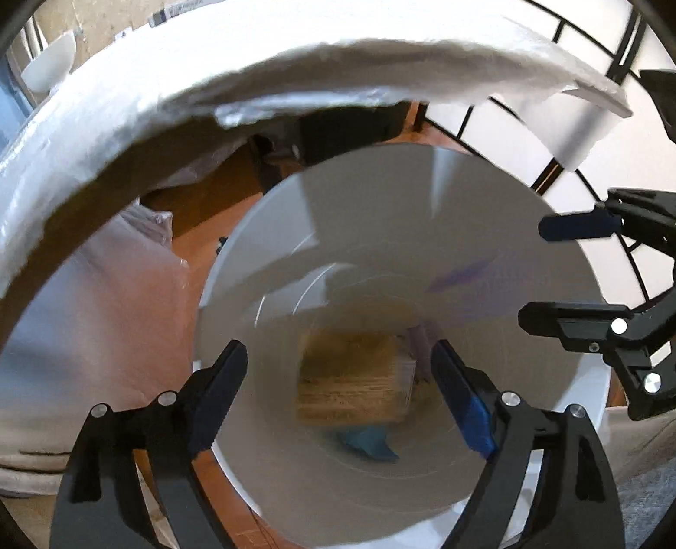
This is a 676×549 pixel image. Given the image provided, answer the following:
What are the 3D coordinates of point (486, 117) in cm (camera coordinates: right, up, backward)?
(69.8, 74.2, -94.5)

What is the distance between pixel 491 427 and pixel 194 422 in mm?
83

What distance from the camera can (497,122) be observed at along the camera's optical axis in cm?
91.2

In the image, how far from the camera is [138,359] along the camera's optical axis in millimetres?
563

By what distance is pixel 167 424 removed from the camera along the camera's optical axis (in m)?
0.050

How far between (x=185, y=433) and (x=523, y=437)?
92mm

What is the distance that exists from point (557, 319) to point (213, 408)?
4.83 inches

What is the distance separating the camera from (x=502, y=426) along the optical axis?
5.6 centimetres

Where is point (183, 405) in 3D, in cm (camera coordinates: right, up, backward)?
(-4.5, -3.8, -6.1)

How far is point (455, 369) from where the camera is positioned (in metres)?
0.083

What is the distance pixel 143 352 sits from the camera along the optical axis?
0.588 m

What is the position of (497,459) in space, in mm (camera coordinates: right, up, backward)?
(42, -49, -48)

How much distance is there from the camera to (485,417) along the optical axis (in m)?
0.060

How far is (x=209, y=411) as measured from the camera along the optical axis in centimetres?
6.7

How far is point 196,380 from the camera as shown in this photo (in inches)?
2.91
